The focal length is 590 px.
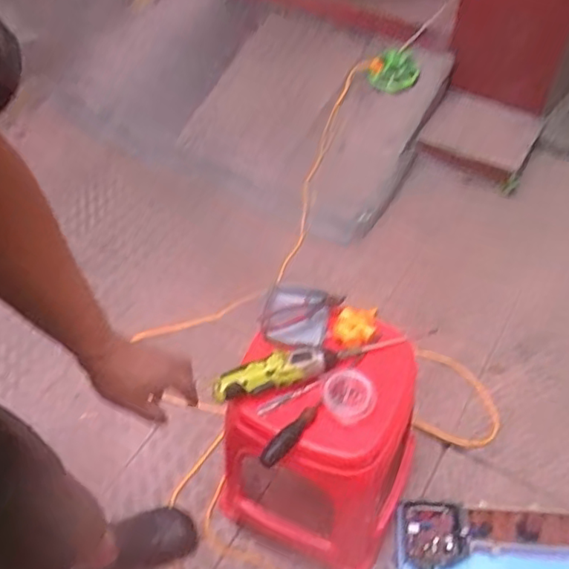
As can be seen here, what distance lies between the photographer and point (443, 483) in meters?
1.369

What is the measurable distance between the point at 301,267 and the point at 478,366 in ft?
2.046

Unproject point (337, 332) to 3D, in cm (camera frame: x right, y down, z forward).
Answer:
(9.2, 8.3, 102.4)

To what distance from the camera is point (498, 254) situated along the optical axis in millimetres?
1842

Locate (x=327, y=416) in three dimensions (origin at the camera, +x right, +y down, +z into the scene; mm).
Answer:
(68, 207, 930)

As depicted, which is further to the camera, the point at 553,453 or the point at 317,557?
the point at 553,453

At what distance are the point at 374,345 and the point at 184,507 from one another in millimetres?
692

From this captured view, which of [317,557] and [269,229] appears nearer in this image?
[317,557]

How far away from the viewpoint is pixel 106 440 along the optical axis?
5.083 feet

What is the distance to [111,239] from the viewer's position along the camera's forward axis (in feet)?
6.616

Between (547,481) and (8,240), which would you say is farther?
(547,481)

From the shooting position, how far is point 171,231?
6.720ft

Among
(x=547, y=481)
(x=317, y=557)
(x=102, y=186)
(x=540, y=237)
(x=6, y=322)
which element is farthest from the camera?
(x=102, y=186)

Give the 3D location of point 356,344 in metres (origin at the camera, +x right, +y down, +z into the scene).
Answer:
(0.122, 0.102, 1.010)

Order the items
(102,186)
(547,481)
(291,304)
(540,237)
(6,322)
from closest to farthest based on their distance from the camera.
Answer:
(291,304) < (547,481) < (6,322) < (540,237) < (102,186)

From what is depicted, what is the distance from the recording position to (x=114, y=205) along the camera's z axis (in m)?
2.099

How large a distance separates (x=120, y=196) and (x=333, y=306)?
1.310 metres

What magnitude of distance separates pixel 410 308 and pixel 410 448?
1.904 ft

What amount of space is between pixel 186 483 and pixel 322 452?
62.6cm

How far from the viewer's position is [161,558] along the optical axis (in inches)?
51.28

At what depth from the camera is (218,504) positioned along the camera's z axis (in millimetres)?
1388

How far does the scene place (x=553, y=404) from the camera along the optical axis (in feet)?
4.994

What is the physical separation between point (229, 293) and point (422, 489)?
839mm
